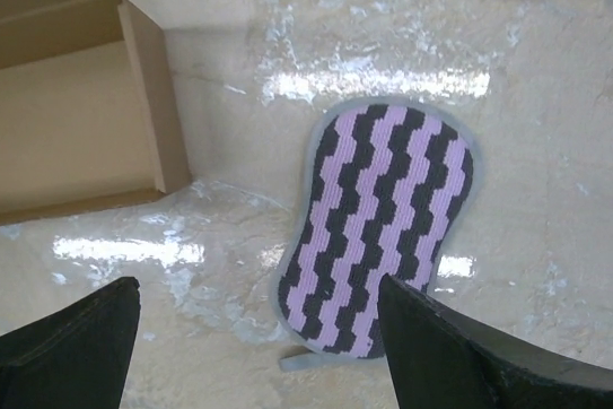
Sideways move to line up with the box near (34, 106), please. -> Left: 0.139 m
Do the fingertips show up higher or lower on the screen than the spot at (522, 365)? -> Higher
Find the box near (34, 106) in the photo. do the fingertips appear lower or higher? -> Lower
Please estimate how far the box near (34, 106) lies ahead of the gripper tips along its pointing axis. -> ~0.152 m
